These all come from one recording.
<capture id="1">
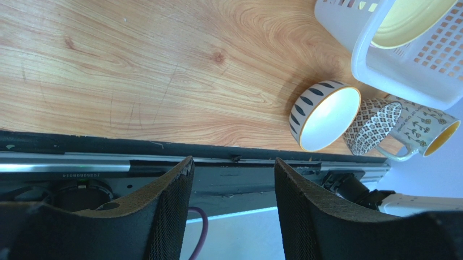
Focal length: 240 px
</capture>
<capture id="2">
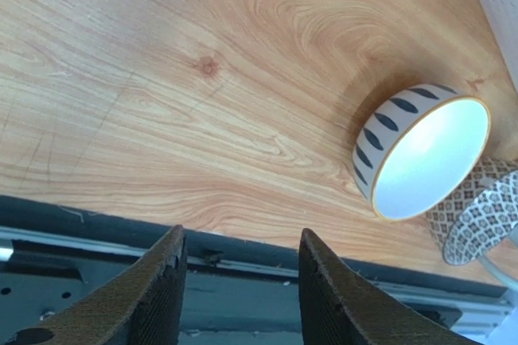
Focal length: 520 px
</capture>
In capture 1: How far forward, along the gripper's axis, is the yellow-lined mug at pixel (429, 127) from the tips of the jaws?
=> 0.197 m
